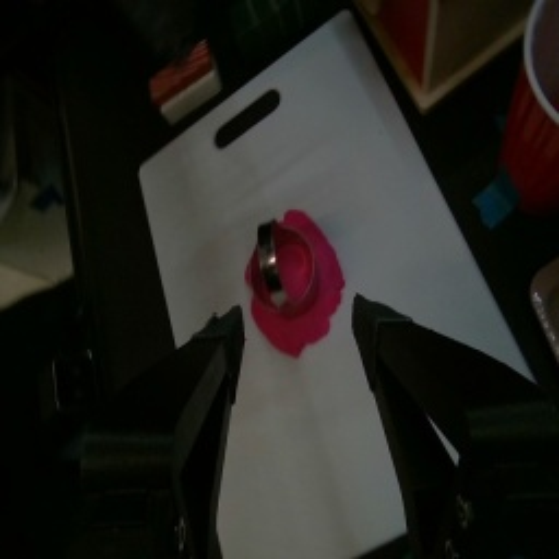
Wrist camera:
The white cutting board near (370, 153) has a depth from the camera of 12.3 inches.
Seen from the camera, the pink dough near (280, 324) lies at a depth of 12.0 inches.
From the look of it, the surface at (459, 46) is 10.9 inches from the camera.
Of the two, the surface at (234, 361) and the surface at (446, 250), the farther is the surface at (446, 250).
The surface at (123, 540) is at a depth of 2.5 inches.
The z-distance from the camera to the surface at (287, 206) is 12.9 inches.
